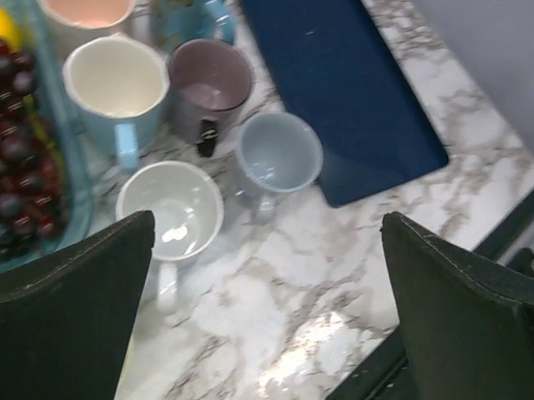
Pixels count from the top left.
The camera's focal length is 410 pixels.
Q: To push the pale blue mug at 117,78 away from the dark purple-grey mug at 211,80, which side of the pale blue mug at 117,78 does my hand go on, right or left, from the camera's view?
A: right
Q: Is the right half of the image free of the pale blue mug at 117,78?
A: yes
